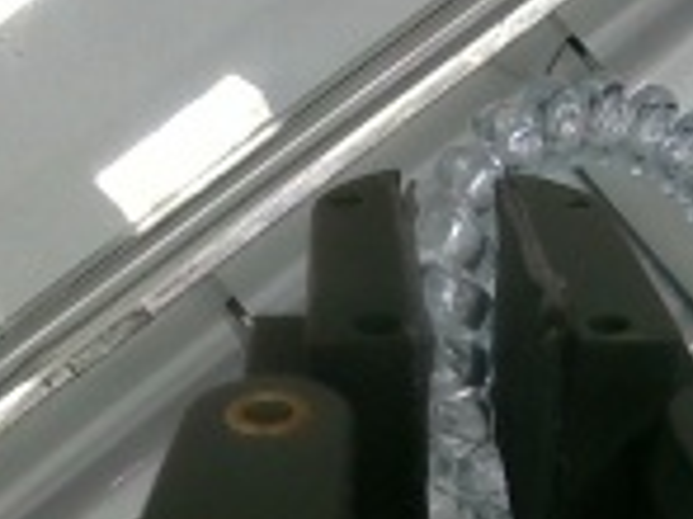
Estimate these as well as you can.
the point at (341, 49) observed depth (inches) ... 6.5
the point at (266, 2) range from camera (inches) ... 6.5
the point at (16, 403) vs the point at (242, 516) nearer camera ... point at (242, 516)
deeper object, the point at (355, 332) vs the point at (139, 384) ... point at (139, 384)
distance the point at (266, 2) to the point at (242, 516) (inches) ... 4.4
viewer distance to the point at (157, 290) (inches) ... 4.4
